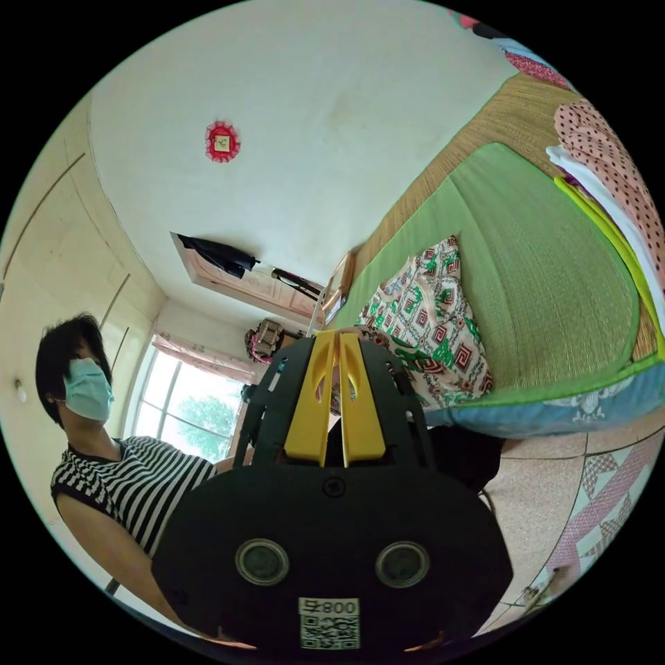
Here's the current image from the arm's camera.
<question>Is the separation between the spot at pixel (332, 317) and the camera under 98 cm? Reply YES or NO.</question>
<answer>NO</answer>
<question>How much more distant than the spot at pixel (276, 278) is the spot at pixel (167, 314)?</question>
<answer>Approximately 101 cm</answer>
<question>the spot at pixel (269, 345) or the spot at pixel (315, 264) nearer to camera</question>
<answer>The spot at pixel (315, 264)</answer>
<question>Need the closer of the spot at pixel (252, 327) and the spot at pixel (194, 243) to the camera.</question>
<answer>The spot at pixel (194, 243)</answer>
<question>How far are the spot at pixel (167, 314) and the spot at pixel (276, 278) from each other?</question>
<answer>Approximately 269 cm</answer>
<question>I want to know how far the spot at pixel (252, 327) is from the spot at pixel (269, 345).</question>
<answer>Approximately 70 cm</answer>
<question>How far is the spot at pixel (194, 243) from the spot at pixel (315, 264)?</question>
<answer>Approximately 117 cm</answer>
